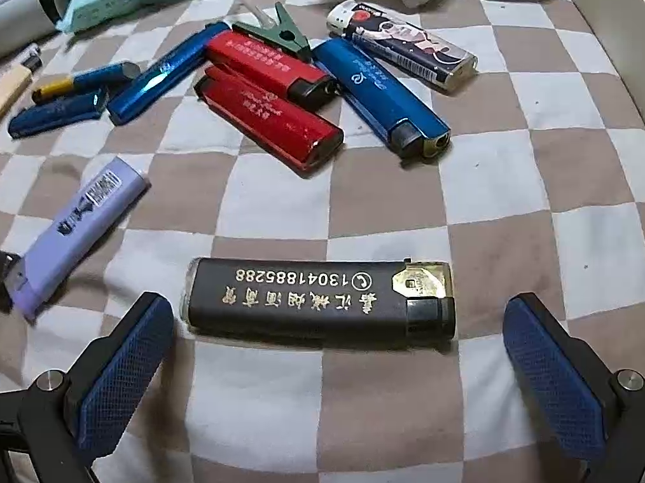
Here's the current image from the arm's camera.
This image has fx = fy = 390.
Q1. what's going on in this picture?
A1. a gripper with two blue-padded fingers is open around one of several lighters scattered on a checkered cloth.

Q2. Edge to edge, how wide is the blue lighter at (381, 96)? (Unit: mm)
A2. 22 millimetres

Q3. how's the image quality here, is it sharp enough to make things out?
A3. it's a bit grainy, but bright and clear enough to make out the main objects.

